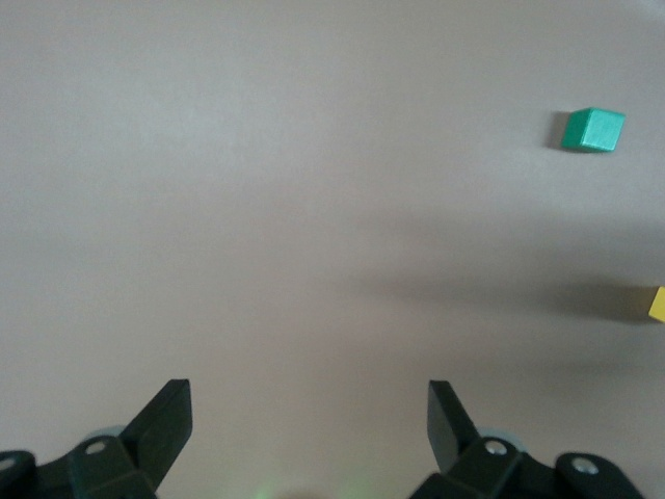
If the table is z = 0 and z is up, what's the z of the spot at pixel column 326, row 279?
0.0 centimetres
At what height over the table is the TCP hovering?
45.8 centimetres
